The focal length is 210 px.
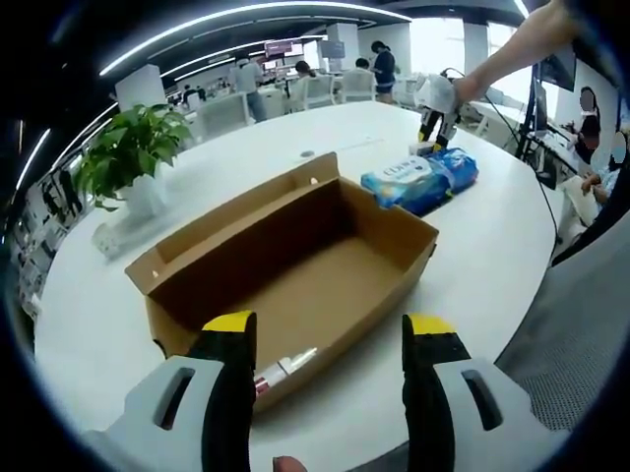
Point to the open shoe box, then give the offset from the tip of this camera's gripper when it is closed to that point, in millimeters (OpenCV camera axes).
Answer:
[295,261], offset (-37, -5, 165)

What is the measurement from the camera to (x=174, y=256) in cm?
29.4

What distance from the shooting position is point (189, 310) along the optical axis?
0.203 m

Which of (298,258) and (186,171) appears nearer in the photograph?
(298,258)

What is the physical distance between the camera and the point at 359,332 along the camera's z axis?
17.3cm

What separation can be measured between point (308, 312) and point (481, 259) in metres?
0.268

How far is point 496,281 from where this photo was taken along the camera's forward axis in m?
0.220

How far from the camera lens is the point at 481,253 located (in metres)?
0.260

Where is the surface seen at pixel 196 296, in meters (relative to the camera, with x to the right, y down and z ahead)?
(-0.151, 0.081, 0.205)

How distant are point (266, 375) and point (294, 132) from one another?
0.756m

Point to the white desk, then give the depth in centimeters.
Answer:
(295, 138), 66.9 centimeters

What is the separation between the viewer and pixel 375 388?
0.161m

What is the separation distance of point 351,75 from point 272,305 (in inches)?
124.74

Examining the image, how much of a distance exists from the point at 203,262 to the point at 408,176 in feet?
1.027

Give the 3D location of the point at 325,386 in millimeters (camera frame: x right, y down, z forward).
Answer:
(2, 163, 169)

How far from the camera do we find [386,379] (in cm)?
16.7

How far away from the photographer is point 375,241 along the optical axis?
0.280m

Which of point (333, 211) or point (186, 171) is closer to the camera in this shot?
point (333, 211)

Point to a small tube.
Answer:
[285, 371]

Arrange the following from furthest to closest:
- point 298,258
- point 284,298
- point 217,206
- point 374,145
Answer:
point 374,145
point 217,206
point 298,258
point 284,298
